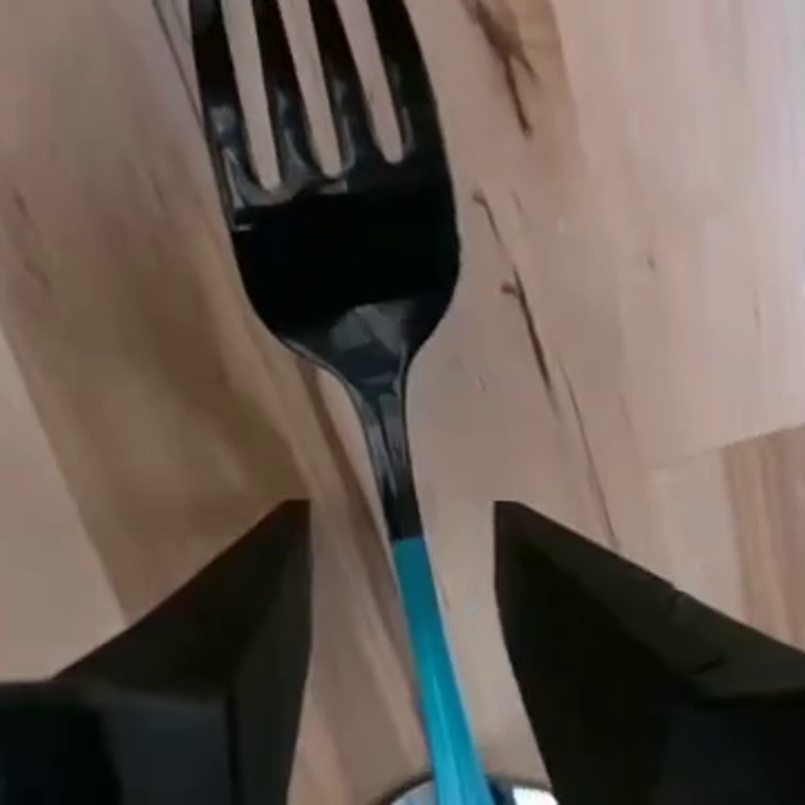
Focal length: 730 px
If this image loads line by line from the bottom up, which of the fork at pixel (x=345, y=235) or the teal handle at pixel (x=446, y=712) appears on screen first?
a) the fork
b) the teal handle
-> b
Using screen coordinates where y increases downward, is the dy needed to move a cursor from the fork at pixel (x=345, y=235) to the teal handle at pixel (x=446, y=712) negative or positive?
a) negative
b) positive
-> b
